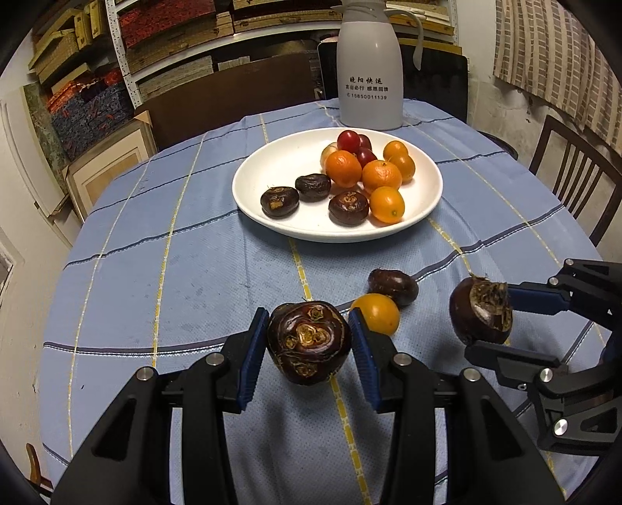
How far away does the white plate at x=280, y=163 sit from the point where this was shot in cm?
~33.3 centimeters
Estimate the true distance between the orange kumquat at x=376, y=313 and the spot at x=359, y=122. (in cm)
~40.8 centimeters
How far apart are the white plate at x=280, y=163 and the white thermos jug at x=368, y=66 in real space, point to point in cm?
~25.5 centimeters
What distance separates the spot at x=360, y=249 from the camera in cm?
~22.9 centimeters
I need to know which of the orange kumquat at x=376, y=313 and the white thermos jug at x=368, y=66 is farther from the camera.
the white thermos jug
